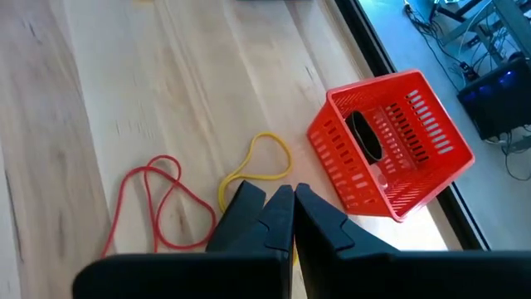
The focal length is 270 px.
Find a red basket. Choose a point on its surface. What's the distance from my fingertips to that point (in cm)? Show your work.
Where the fingertips would meet: pixel (296, 195), depth ≈ 10.9 cm
Red basket: pixel (390, 154), depth ≈ 30.1 cm
Forward = object depth - fingertip depth = 30.1 - 10.9 = 19.2 cm
Right of the fingertips ≈ 12.4 cm
Down from the fingertips ≈ -1.4 cm
Straight-line distance = √(forward² + right² + down²) = √(19.2² + 12.4² + (-1.4)²) = 22.9 cm
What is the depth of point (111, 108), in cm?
18.9
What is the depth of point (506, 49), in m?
2.42
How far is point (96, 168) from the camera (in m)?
0.17
